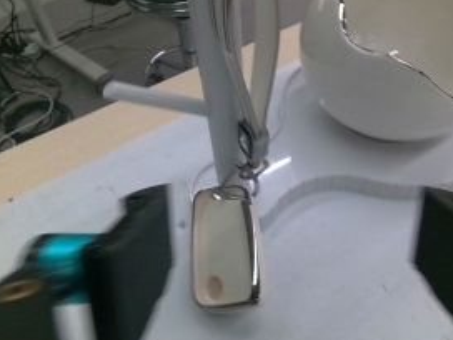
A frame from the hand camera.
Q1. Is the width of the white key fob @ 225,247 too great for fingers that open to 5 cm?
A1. No

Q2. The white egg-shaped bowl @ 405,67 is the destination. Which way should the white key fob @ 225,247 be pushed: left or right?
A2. Right

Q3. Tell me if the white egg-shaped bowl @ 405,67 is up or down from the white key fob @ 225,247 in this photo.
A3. Up

